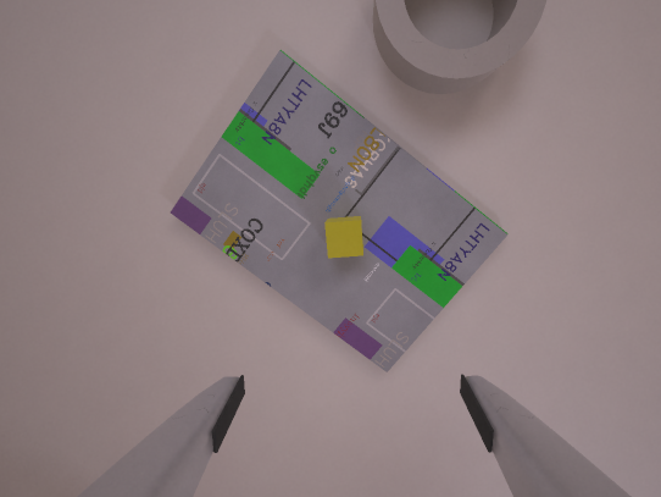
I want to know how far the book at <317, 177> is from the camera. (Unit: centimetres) In this image, the depth of the book at <317, 177> is roughly 29.3 centimetres.
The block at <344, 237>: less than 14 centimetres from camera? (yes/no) no
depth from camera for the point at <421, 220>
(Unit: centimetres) The range from the camera to the point at <421, 220> is 29.3 centimetres.
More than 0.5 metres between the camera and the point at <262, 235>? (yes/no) no
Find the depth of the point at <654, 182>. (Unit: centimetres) The camera is separated from the point at <654, 182> by 28.1 centimetres.
